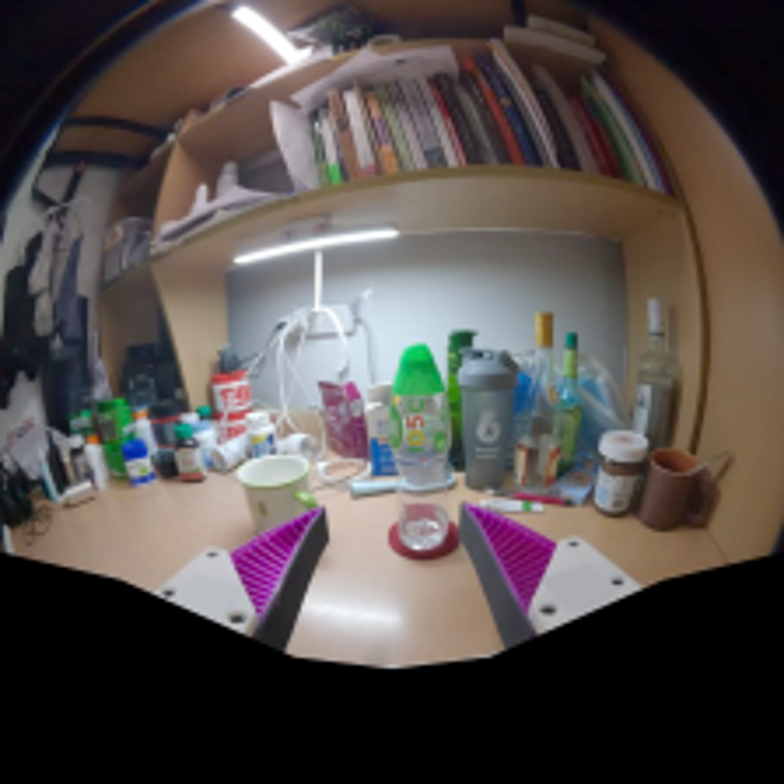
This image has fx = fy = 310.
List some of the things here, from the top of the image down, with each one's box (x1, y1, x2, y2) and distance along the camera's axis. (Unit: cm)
- gray shaker bottle: [458, 346, 518, 490]; 41.6 cm
- red and white container: [214, 371, 252, 444]; 64.2 cm
- pink package: [318, 382, 368, 458]; 57.8 cm
- white mug: [234, 455, 318, 532]; 31.4 cm
- red coaster: [388, 522, 458, 560]; 33.1 cm

